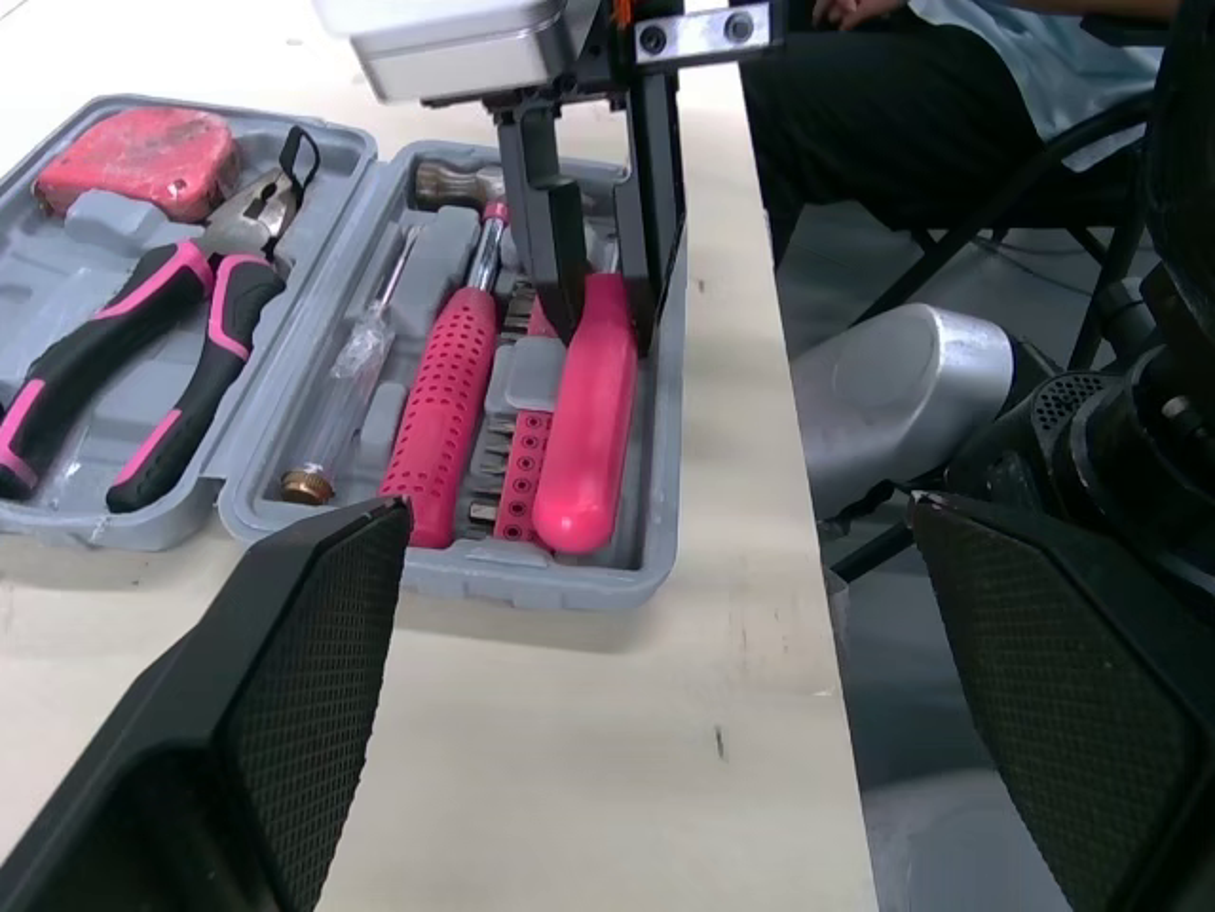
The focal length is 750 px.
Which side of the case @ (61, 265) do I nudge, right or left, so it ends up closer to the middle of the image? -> Left
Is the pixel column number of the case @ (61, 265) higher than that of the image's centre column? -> No
